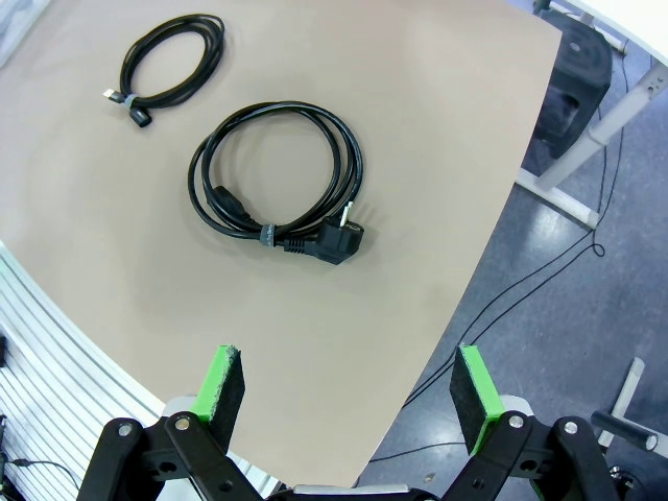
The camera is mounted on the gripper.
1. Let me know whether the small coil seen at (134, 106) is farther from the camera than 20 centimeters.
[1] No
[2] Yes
2
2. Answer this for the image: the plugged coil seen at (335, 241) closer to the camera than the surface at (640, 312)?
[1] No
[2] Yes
2
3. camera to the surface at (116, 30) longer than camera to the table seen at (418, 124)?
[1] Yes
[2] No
1
